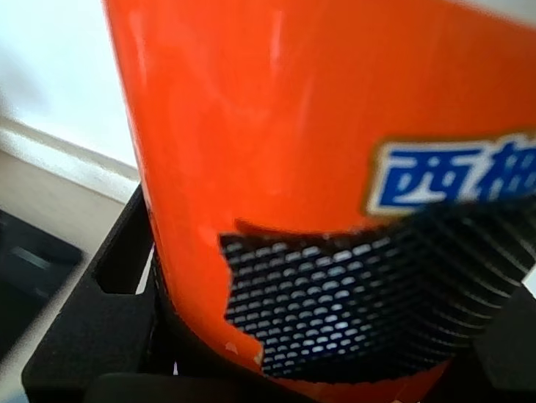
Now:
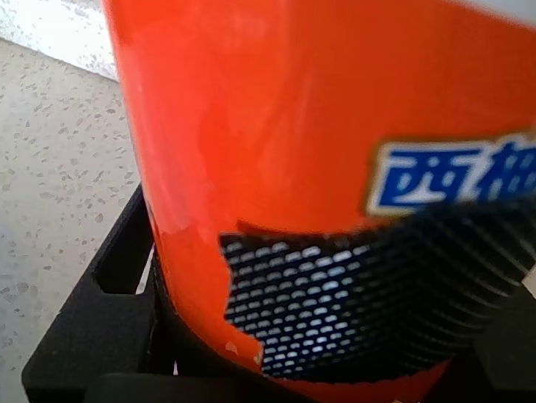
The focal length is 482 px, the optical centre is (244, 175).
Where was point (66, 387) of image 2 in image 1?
on the gripper
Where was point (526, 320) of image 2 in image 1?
on the gripper
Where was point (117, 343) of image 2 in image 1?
on the gripper
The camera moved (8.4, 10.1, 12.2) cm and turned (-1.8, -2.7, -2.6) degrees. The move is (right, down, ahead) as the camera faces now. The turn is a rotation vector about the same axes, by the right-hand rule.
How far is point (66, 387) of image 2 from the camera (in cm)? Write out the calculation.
Match in image 1: it moves with the camera, so can't triangulate
Depth ≈ 6.9 cm
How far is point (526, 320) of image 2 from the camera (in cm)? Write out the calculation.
Match in image 1: it moves with the camera, so can't triangulate
Depth ≈ 8.2 cm
